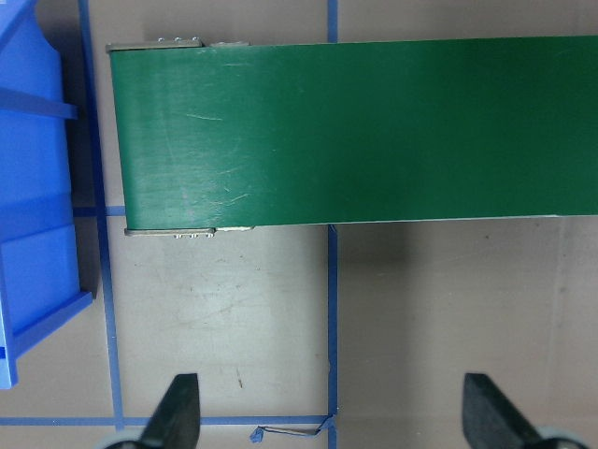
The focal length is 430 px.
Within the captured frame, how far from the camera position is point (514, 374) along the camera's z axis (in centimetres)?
47.9

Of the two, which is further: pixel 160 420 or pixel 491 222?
pixel 491 222

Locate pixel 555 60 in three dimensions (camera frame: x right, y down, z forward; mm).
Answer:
(212, -139, 361)

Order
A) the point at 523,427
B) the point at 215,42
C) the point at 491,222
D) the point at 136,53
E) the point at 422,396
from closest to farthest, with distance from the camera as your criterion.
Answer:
the point at 523,427, the point at 136,53, the point at 215,42, the point at 491,222, the point at 422,396

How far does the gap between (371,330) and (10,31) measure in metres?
0.42

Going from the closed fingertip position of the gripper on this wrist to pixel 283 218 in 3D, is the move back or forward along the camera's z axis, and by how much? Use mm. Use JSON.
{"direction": "forward", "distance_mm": 219}

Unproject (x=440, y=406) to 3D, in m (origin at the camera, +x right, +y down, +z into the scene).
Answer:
(0.156, 0.201, 0.485)

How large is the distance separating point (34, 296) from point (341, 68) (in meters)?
0.33

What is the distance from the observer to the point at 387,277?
1.513 ft

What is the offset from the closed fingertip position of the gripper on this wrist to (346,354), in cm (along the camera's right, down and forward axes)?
(3.7, 8.2, 31.5)

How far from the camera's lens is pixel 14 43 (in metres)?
0.34

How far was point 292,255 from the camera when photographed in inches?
18.01

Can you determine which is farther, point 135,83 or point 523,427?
point 135,83

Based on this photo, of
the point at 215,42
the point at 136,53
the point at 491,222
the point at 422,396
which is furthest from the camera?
the point at 422,396

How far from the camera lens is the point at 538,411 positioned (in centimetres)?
48.6

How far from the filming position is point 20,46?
1.145 feet

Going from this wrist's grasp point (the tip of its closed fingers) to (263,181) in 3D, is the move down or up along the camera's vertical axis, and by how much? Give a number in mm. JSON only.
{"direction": "up", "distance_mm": 97}

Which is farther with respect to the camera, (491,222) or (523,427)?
(491,222)

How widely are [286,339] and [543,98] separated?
33.7 cm

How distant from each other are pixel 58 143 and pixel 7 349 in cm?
19.4

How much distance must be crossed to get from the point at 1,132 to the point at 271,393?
0.36 meters

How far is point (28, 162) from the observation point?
14.48 inches

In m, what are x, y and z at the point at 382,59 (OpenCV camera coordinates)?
(0.067, -0.138, 0.360)

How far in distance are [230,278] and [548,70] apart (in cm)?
35.2

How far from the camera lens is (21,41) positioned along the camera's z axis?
350mm

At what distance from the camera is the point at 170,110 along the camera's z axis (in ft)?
1.20

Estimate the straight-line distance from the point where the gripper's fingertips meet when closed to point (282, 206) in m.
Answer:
0.23
